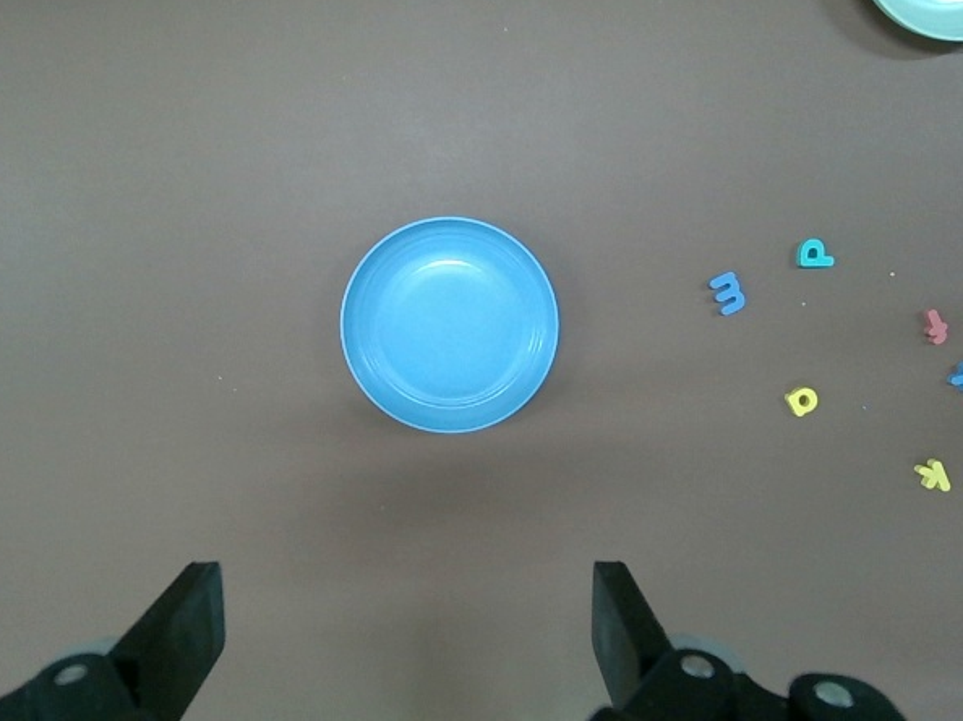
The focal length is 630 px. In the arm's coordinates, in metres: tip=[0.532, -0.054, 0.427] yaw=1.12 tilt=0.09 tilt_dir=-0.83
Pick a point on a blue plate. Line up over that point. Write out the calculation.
Blue plate: pixel (449, 316)
Spot straight below the gripper: (453, 326)
Offset right in the picture ≈ -0.003 m
Offset up in the picture ≈ 0.009 m
Picture right, in the arm's axes = (cos(yaw), sin(yaw)) = (cos(1.12), sin(1.12)) = (0.436, 0.900)
Picture up, in the arm's axes = (-sin(yaw), cos(yaw)) = (-0.900, 0.436)
Move = offset right · picture right + offset up · picture up = -0.003 · (0.436, 0.900) + 0.009 · (-0.900, 0.436) = (-0.009, 0.001) m
Goal = tip + move = (0.532, -0.054) + (-0.009, 0.001) = (0.523, -0.053) m
Length of the move = √((-0.009)² + 0.001²) = 0.009 m
Lined up already (within 0.02 m)? 0.009 < 0.02, so yes
